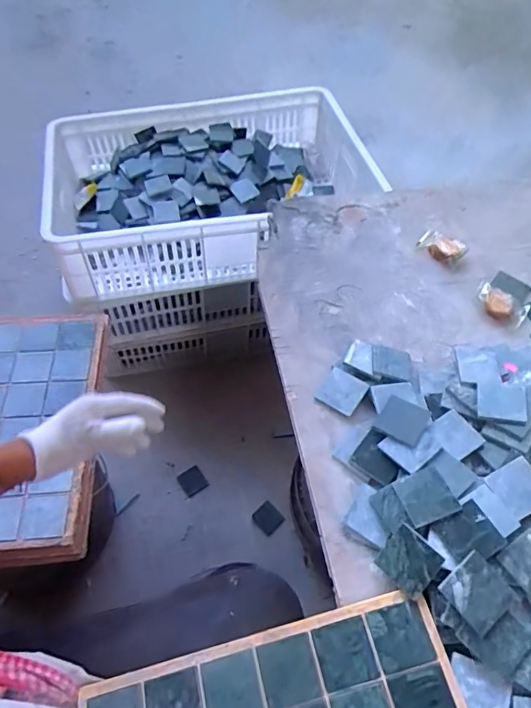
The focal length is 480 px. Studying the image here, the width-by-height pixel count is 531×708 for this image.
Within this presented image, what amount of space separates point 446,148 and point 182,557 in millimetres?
1546

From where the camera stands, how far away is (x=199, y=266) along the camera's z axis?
0.91m

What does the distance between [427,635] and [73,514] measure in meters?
0.40

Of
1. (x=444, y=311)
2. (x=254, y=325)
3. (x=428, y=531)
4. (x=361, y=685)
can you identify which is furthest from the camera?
(x=254, y=325)

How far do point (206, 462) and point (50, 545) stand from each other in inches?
21.21

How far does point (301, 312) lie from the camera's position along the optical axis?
2.227 ft

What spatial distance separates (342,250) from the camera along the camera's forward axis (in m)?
0.75

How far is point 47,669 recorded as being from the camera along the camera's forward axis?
435 millimetres

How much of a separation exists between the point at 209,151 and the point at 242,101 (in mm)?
141

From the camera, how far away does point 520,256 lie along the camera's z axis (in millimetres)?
756

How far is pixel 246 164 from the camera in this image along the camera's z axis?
3.325 feet

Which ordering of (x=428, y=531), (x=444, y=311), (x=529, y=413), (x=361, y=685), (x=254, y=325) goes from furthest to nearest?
(x=254, y=325) → (x=444, y=311) → (x=529, y=413) → (x=428, y=531) → (x=361, y=685)

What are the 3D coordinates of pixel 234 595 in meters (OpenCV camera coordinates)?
(-0.033, 0.257, 0.514)

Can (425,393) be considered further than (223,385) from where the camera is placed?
No

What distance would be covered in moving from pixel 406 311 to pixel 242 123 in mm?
613

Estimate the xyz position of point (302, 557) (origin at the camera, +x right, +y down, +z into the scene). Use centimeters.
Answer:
(7.4, 40.5, 95.9)

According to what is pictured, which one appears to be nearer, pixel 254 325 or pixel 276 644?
pixel 276 644

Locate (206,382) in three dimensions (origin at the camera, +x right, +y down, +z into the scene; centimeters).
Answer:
(-14.6, 7.0, 119.9)

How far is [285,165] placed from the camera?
105.0 cm

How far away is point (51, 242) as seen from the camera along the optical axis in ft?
2.48

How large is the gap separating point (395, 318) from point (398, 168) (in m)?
1.08

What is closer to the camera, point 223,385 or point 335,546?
point 335,546

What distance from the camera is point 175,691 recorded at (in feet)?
1.42
